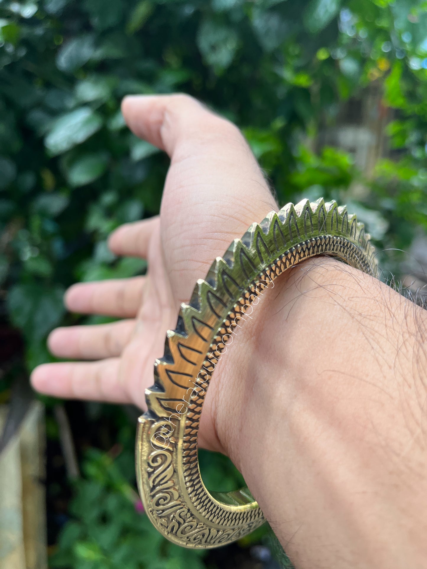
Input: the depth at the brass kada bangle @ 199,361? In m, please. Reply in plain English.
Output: The z-distance from the camera to the brass kada bangle @ 199,361 is 0.120 m.
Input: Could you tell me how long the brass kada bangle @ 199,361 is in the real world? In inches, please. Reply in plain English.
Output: The longest side of the brass kada bangle @ 199,361 is approximately 3.3 in.
